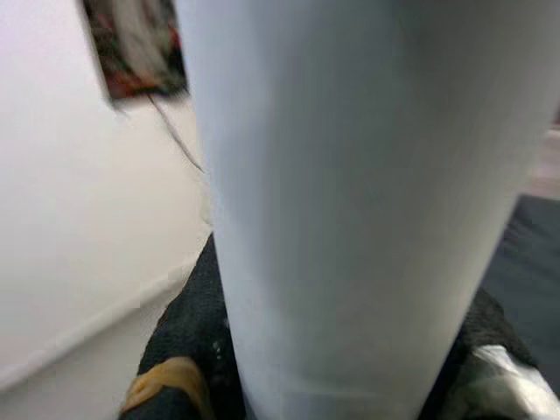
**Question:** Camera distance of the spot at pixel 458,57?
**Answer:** ~0.040 m

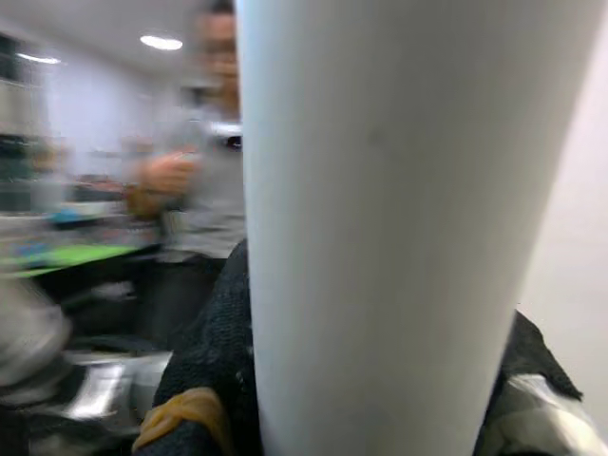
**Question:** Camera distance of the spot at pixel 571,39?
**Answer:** ~0.040 m

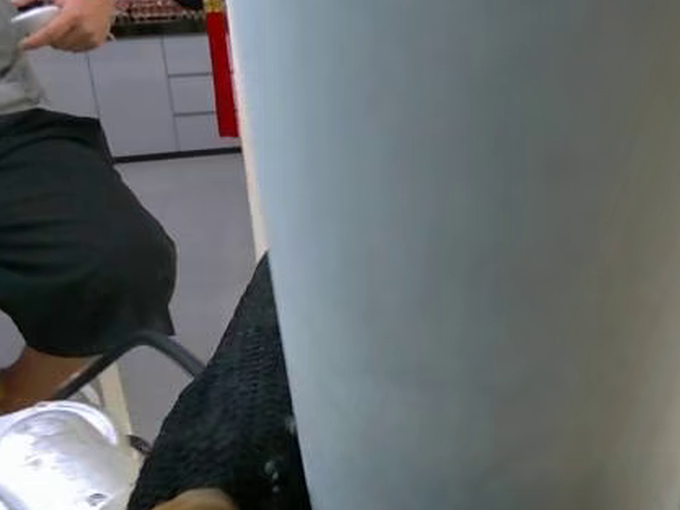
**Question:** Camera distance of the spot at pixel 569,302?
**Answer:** ~0.050 m

